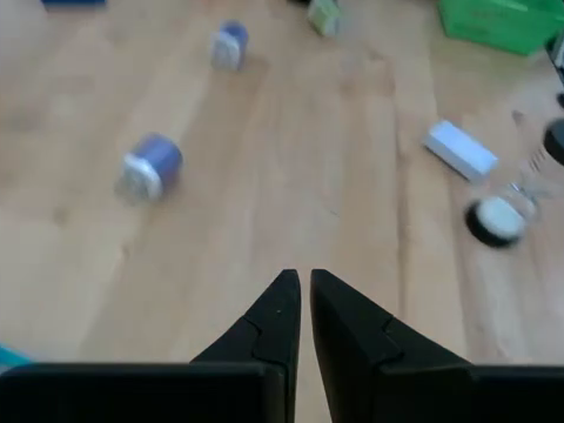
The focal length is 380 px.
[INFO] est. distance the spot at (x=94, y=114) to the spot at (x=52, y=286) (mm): 151
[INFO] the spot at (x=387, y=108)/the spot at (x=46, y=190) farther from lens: spot at (x=387, y=108)
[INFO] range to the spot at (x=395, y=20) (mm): 511
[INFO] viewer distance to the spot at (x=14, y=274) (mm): 218
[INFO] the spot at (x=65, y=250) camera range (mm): 234
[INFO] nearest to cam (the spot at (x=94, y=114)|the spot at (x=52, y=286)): spot at (x=52, y=286)
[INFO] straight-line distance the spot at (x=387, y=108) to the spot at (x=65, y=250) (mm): 320
